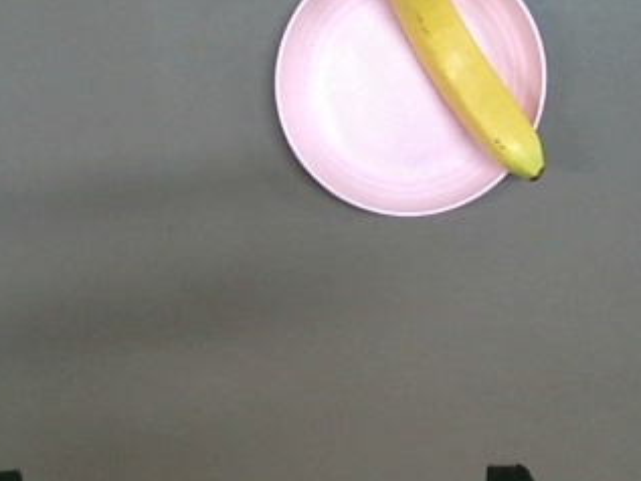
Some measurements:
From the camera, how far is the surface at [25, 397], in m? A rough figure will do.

The camera is 0.66 metres from the surface at [25, 397].

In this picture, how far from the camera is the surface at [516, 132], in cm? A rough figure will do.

It's 54 centimetres away.

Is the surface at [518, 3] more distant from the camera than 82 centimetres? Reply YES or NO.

NO

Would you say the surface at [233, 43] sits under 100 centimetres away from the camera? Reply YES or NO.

YES

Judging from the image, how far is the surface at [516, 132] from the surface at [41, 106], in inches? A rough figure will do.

I get 14 inches.

